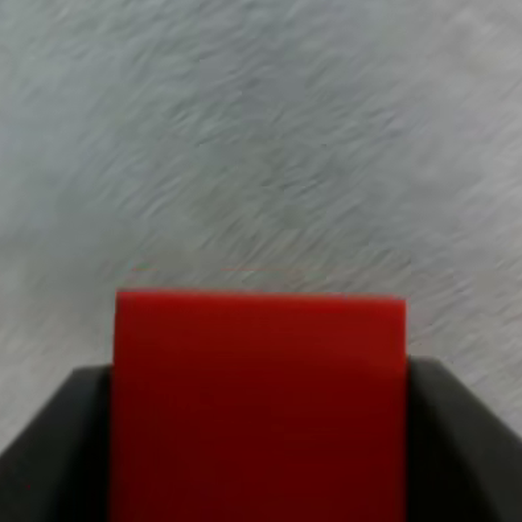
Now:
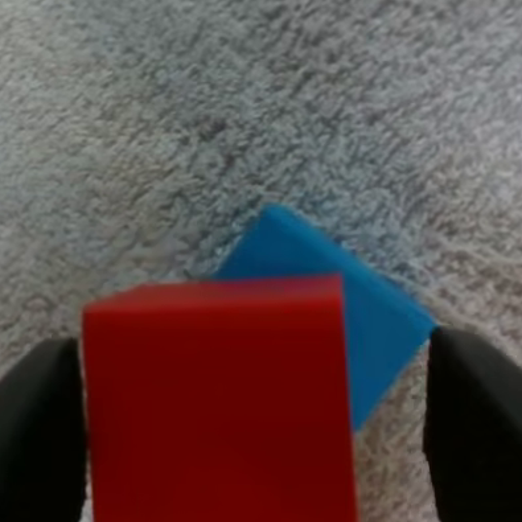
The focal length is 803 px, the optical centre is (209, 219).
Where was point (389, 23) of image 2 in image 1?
hidden
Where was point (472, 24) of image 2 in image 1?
hidden
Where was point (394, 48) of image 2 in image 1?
hidden
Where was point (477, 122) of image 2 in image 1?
hidden
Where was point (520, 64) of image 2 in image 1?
hidden
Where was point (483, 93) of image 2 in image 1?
hidden
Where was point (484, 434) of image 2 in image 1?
on the gripper
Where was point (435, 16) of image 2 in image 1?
hidden
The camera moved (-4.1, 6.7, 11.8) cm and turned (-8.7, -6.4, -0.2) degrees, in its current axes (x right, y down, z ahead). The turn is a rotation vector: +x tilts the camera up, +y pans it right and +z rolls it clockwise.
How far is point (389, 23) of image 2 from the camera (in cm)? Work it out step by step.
In image 1: hidden, so can't triangulate
Depth by eye ~ 18.1 cm
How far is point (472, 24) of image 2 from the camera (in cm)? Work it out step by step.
In image 1: hidden, so can't triangulate
Depth by eye ~ 17.9 cm
